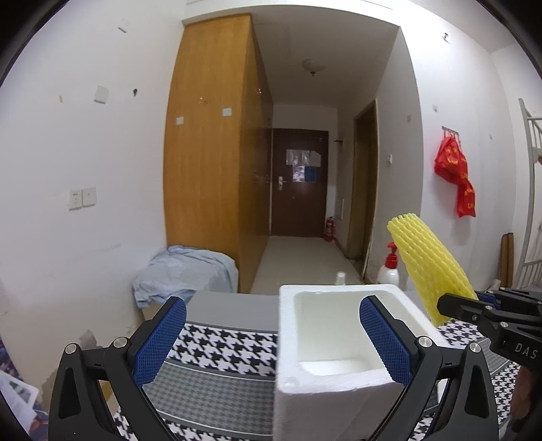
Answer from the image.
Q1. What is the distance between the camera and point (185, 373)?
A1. Approximately 0.28 m.

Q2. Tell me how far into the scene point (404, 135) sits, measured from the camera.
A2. Looks like 1.29 m.

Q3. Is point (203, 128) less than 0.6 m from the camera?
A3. No

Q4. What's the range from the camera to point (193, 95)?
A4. It's roughly 1.18 m from the lens.

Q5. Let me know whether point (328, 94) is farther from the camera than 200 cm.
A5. Yes

